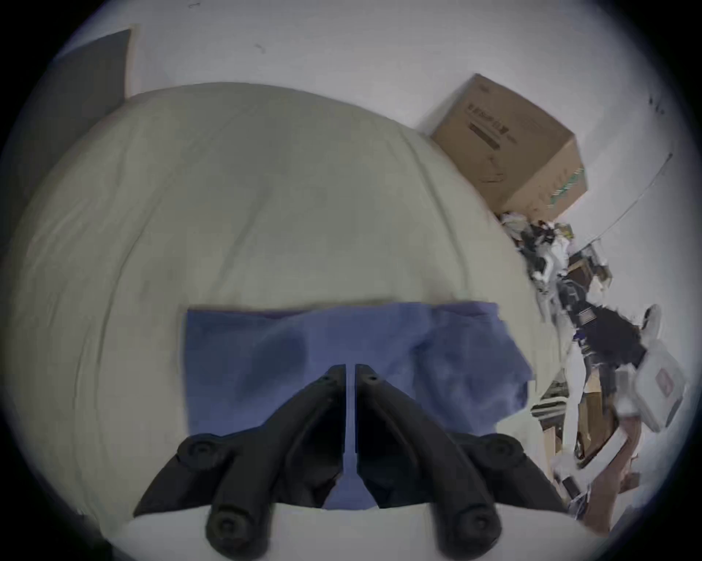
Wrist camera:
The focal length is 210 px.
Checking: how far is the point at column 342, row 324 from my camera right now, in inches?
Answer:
Close to 7.4 in.
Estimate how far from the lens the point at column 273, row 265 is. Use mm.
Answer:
It's about 198 mm away.
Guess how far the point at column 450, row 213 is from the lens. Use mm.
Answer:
Roughly 435 mm from the viewpoint.
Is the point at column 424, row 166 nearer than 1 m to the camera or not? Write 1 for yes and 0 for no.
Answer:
1
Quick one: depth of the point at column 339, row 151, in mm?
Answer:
Somewhere near 375 mm.
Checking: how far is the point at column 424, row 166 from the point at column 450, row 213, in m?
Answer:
That's roughly 0.215 m.
